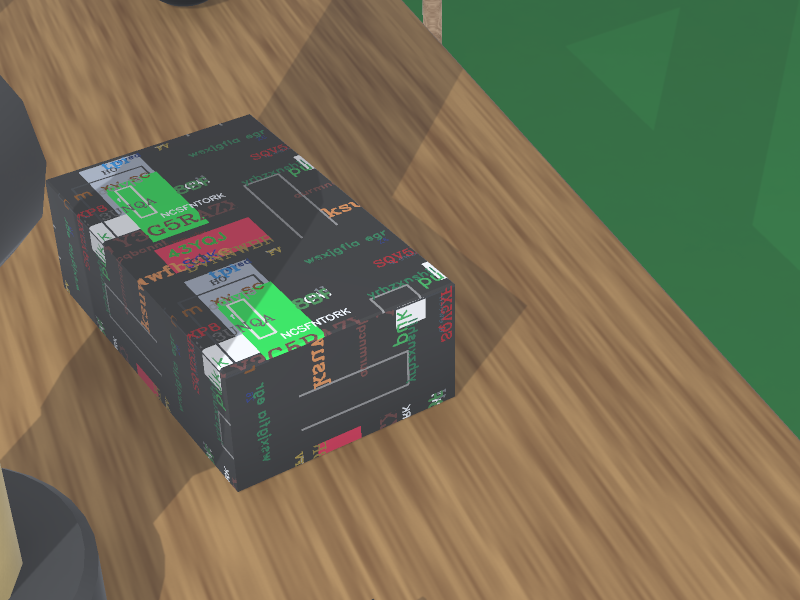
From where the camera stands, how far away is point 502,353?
655 mm

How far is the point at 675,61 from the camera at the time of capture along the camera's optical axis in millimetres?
2317

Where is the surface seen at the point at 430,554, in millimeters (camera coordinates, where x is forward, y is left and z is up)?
(562, -11, -91)

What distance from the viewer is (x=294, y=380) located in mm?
577

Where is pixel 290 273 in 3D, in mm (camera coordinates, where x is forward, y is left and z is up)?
(606, 42, 10)

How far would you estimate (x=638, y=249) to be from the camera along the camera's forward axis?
6.305 ft

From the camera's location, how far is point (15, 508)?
0.535m

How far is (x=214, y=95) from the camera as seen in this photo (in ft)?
2.762

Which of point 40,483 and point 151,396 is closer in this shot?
point 40,483

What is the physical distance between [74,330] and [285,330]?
138 millimetres

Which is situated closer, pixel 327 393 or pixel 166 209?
pixel 327 393

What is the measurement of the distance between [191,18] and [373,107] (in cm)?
15.4

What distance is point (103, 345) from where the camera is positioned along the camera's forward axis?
26.20 inches

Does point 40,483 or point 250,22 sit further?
point 250,22

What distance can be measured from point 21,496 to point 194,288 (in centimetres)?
10.7

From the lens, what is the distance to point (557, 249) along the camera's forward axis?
717mm

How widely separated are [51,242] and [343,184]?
142 mm
